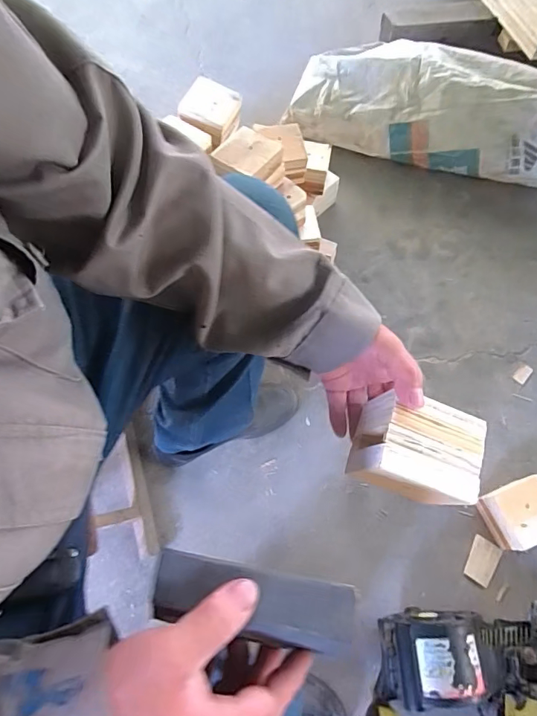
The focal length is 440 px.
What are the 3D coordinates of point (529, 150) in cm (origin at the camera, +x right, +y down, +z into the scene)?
(66.2, -52.6, 106.0)

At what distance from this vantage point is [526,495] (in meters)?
0.735

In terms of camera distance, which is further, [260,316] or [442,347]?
[442,347]

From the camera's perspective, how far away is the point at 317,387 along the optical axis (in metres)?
0.885

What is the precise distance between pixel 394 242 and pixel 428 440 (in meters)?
0.776

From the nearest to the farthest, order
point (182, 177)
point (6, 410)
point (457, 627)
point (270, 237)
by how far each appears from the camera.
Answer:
1. point (6, 410)
2. point (182, 177)
3. point (270, 237)
4. point (457, 627)

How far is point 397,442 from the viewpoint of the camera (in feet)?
1.242

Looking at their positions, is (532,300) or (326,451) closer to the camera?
(326,451)

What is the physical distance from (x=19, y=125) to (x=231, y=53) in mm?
1373

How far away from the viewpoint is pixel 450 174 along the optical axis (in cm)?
114.0

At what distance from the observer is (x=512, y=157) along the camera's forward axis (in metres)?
1.076

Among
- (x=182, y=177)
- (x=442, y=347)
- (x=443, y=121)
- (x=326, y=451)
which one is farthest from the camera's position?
(x=443, y=121)

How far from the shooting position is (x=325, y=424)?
0.847m

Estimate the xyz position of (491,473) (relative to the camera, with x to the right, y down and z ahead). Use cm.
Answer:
(42.8, 21.8, 83.0)

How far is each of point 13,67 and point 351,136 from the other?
1.072 metres

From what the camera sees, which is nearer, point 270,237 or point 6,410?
point 6,410

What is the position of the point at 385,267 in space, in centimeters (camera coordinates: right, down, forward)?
(28.1, -21.8, 102.2)

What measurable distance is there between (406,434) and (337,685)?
1.784ft

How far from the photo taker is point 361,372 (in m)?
0.457

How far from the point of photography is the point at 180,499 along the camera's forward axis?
31.23 inches

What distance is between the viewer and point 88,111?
0.273 m

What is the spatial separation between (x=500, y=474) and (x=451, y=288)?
419 millimetres

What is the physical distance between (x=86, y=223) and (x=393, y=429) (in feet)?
1.003
